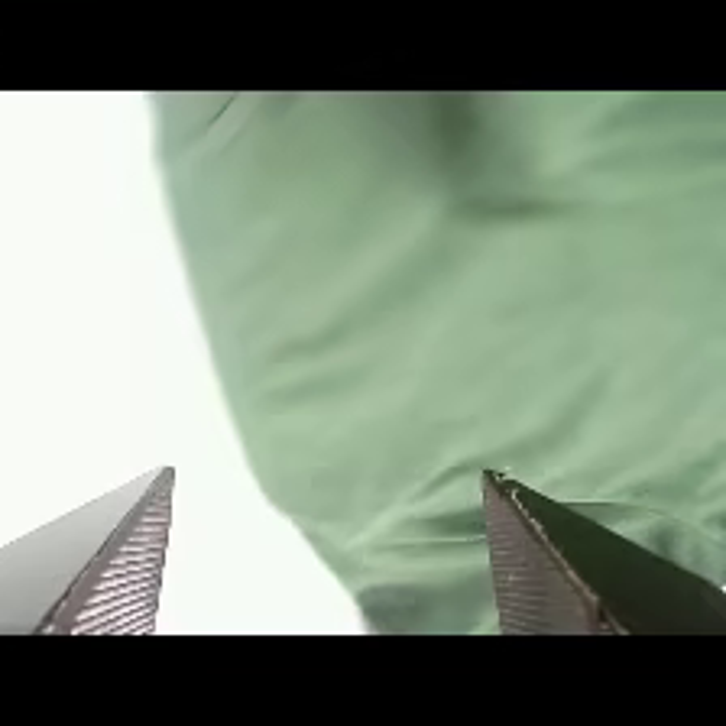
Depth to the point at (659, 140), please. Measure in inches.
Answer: about 9in
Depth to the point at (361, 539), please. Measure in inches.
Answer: about 12in
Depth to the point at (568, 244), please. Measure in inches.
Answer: about 10in
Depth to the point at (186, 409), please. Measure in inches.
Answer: about 10in
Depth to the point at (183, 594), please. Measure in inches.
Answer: about 12in
